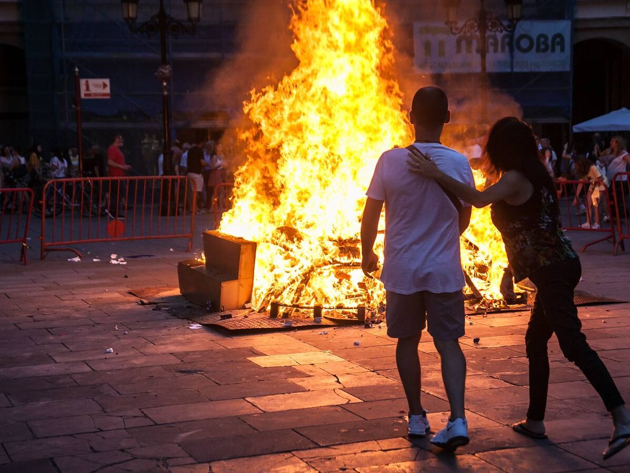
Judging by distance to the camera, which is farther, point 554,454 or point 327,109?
point 327,109

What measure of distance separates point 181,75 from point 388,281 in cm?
2335

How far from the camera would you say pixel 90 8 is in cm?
2684

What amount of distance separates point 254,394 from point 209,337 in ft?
6.66

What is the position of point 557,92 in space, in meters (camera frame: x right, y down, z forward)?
(7.57, -4.48, 28.93)

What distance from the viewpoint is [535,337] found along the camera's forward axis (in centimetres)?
507

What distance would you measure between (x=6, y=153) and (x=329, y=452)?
68.2ft

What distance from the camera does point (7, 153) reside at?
23767 mm

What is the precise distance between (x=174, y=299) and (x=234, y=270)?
1090 mm

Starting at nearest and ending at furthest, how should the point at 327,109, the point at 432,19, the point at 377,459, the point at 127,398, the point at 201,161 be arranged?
the point at 377,459 → the point at 127,398 → the point at 327,109 → the point at 201,161 → the point at 432,19

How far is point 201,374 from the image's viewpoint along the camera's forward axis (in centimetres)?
656

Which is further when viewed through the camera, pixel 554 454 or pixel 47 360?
pixel 47 360

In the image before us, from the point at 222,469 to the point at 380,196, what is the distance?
161 cm

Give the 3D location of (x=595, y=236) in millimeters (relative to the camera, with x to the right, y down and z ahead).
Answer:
(4780, -4, 15825)

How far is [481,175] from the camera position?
10.4m

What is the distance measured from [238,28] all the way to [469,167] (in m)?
23.4

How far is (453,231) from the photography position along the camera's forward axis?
4.86 metres

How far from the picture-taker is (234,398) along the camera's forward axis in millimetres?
5888

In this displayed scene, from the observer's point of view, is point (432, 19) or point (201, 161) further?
point (432, 19)

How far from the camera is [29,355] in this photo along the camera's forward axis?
23.8ft

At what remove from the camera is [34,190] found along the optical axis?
2324 centimetres

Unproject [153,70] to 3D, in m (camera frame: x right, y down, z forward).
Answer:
(-4.73, -4.87, 27.39)

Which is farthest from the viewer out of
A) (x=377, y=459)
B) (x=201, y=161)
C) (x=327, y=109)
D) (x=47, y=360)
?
(x=201, y=161)
